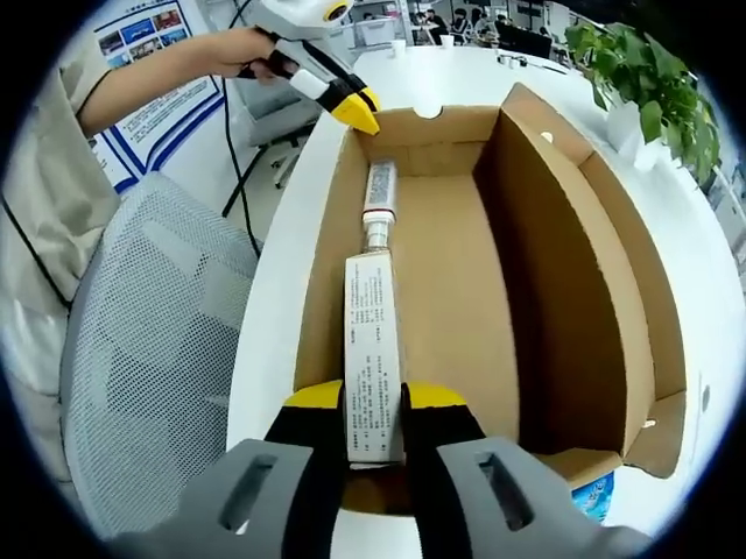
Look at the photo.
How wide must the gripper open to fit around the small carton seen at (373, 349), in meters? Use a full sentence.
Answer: Measured across, the small carton seen at (373, 349) comes to 0.027m.
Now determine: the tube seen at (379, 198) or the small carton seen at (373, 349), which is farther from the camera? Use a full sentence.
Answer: From the camera's viewpoint, the farther of the tube seen at (379, 198) and the small carton seen at (373, 349) is the tube.
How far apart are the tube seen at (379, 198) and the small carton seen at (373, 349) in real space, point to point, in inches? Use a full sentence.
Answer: Measured in 3D, the distance from the tube seen at (379, 198) to the small carton seen at (373, 349) is 5.8in.
